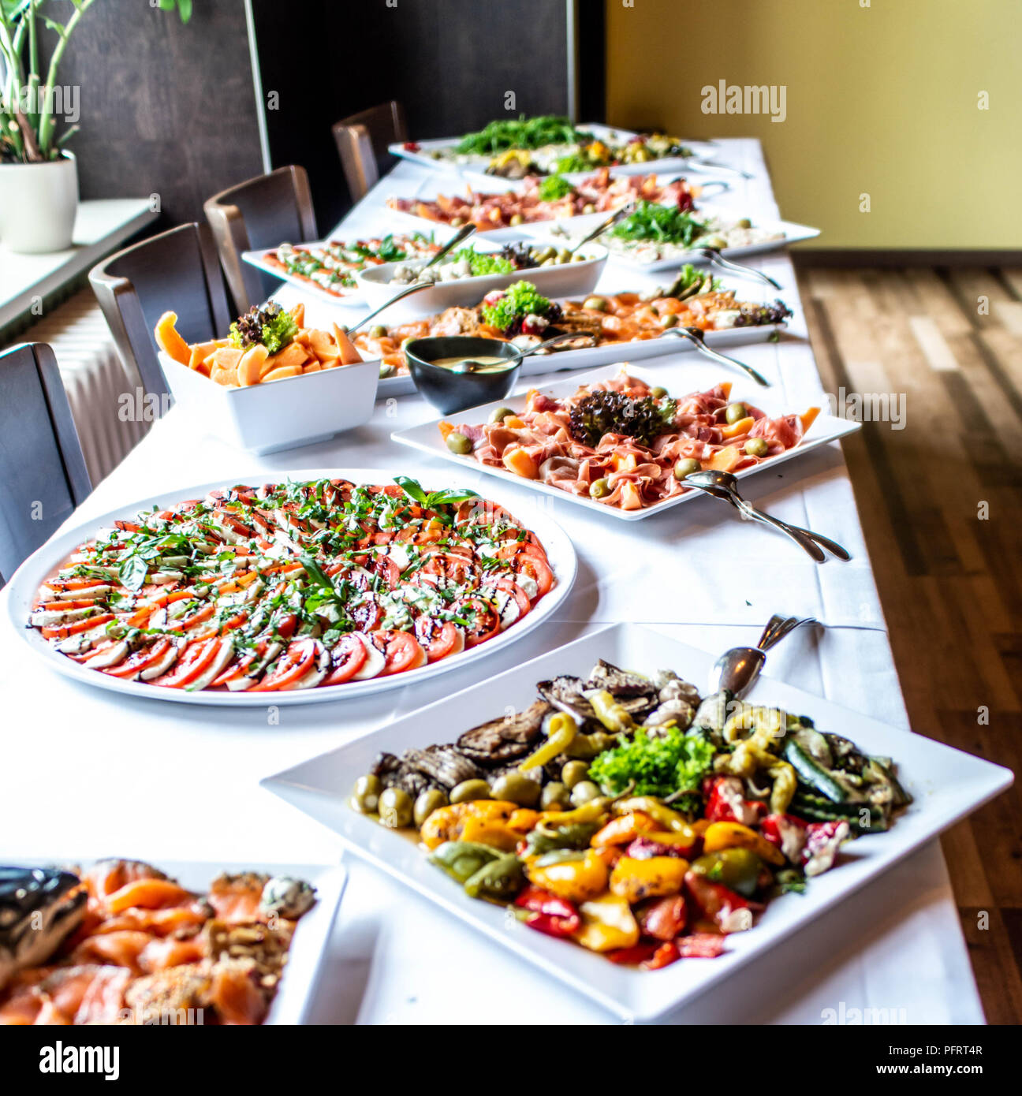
Input: Judging from the image, how far is the white square bowl at (x=277, y=405) from the serving spoon at (x=750, y=512)? Reply in plain English.
Output: I get 1.7 feet.
Input: camera to the white square bowl at (x=277, y=405) distance pls
Reply in plain English.
Output: Roughly 5.9 feet.
